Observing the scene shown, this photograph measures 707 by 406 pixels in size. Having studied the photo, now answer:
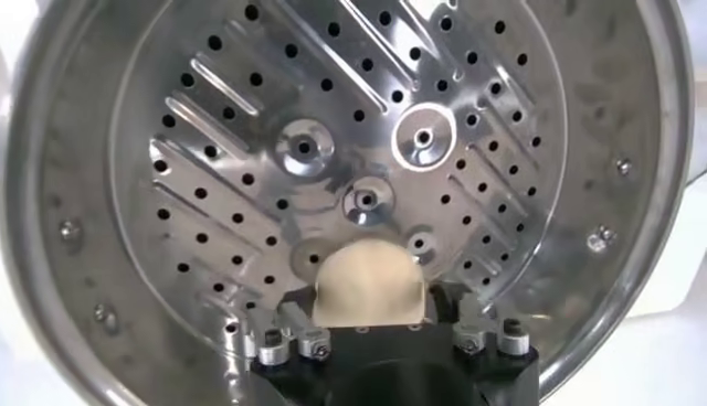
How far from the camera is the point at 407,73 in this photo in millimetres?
206

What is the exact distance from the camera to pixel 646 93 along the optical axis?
17.9cm

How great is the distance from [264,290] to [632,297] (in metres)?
0.23

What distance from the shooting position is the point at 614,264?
0.22 m

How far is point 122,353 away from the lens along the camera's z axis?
178mm

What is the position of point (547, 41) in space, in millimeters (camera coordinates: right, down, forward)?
(109, -96, 206)

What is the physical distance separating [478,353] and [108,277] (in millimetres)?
182

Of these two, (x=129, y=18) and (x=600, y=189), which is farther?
(x=600, y=189)

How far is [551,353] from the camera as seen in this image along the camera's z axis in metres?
0.23

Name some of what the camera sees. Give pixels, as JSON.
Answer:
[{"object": "cream-white baozi bun", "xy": [366, 286]}]

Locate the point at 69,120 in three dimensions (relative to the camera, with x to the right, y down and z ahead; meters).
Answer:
(-0.112, -0.035, 0.140)

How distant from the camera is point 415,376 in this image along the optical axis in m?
0.13

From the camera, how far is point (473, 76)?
0.698 feet

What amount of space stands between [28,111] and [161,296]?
13.7 cm

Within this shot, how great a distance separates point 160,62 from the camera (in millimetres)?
175

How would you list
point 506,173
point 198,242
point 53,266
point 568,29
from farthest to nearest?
point 506,173
point 198,242
point 568,29
point 53,266

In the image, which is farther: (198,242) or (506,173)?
(506,173)

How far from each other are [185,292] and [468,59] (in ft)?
0.74
